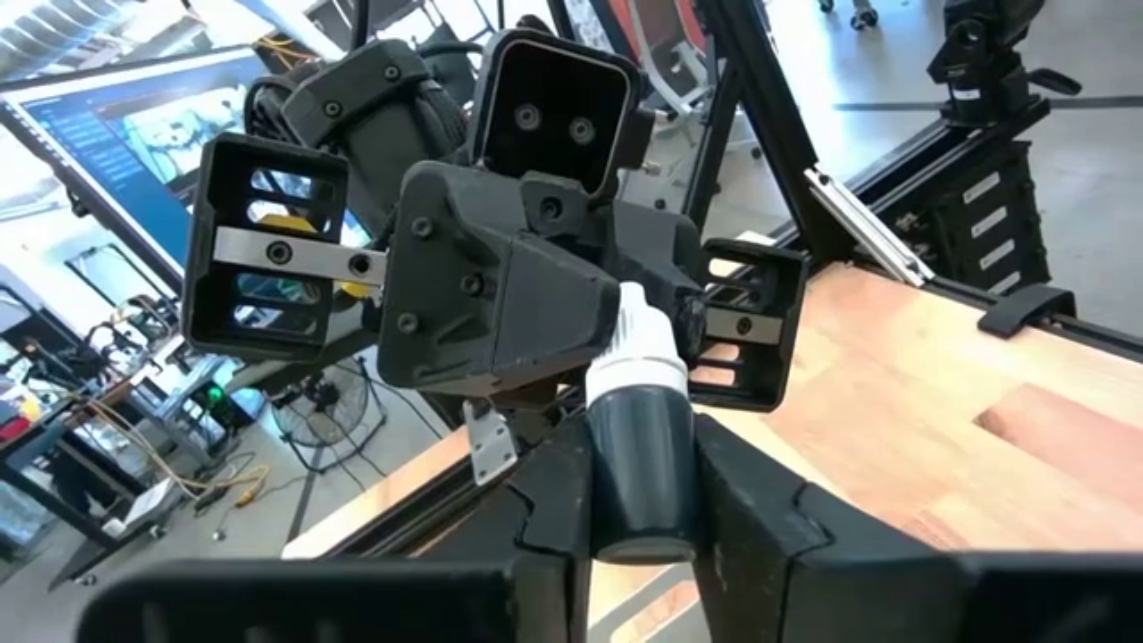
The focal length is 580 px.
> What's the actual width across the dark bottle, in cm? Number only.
1.6
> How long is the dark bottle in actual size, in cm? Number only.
5.1
